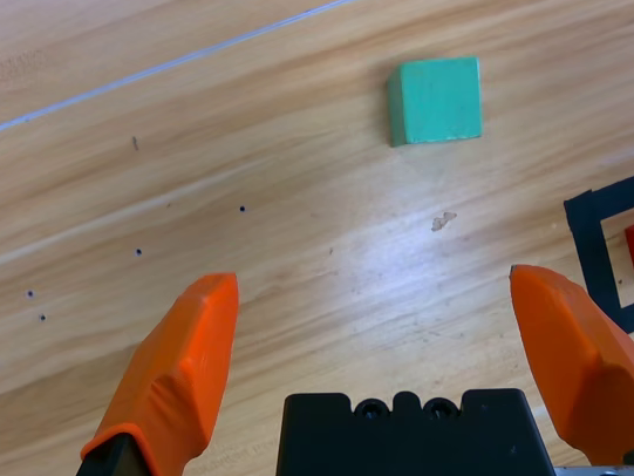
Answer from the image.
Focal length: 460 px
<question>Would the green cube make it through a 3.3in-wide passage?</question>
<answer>Yes.</answer>
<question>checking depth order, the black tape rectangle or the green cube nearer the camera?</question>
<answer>green cube</answer>
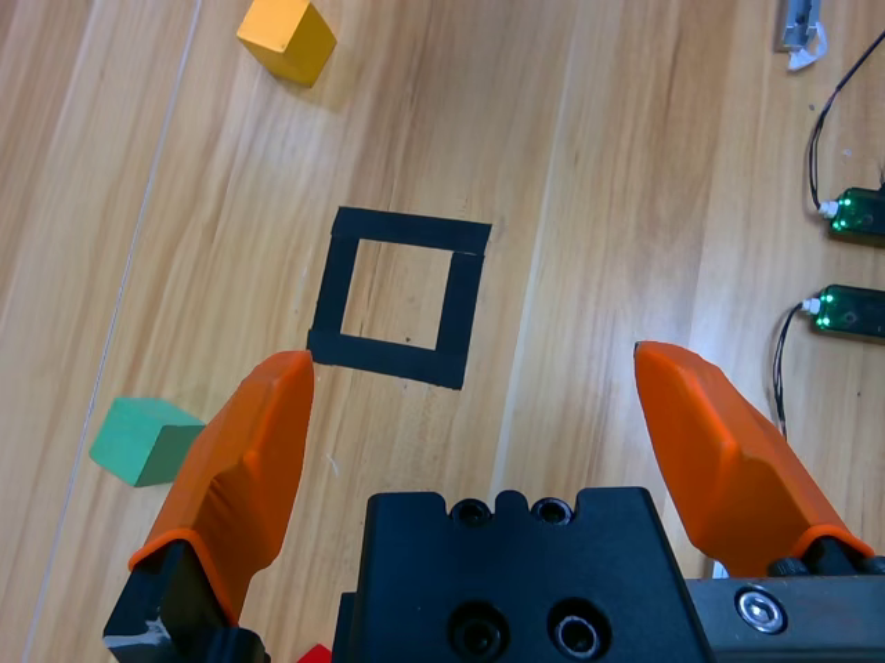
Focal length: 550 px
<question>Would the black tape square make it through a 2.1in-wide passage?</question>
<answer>No.</answer>
